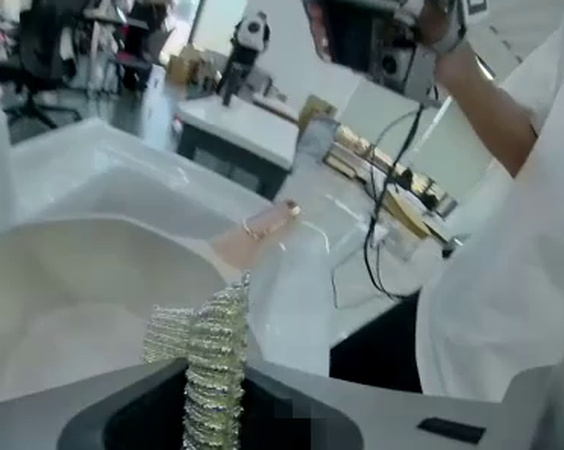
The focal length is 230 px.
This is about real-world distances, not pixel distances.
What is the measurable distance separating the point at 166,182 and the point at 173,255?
14.2 cm

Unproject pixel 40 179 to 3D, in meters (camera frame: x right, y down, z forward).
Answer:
(-0.288, -0.068, 0.178)

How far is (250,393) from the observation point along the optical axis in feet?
0.256

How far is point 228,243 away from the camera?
249 millimetres

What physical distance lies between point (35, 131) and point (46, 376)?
1.498m

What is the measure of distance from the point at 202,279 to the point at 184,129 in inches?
24.29

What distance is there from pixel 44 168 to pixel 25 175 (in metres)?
0.030

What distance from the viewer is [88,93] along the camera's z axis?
1.444 meters

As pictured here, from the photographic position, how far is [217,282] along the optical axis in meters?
0.219

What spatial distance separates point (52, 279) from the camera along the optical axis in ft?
0.494

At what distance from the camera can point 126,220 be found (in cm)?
20.4

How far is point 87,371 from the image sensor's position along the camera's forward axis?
0.133 meters

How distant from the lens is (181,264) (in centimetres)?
21.9

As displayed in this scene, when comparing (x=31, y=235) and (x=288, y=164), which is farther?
(x=288, y=164)

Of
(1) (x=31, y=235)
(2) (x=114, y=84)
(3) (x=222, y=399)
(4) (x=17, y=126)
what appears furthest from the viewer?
(2) (x=114, y=84)

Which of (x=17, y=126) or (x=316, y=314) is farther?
(x=17, y=126)

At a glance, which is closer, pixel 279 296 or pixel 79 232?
pixel 79 232

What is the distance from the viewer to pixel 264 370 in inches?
3.45

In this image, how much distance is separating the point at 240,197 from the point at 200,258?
0.145 m

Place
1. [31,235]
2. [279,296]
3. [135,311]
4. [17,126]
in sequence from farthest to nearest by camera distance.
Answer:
[17,126], [279,296], [135,311], [31,235]

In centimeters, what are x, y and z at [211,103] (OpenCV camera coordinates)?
(-25.2, -48.8, 82.8)

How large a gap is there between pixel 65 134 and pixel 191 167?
21.2 cm

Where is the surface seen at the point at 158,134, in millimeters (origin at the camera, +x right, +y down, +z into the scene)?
(-898, -728, 1520)
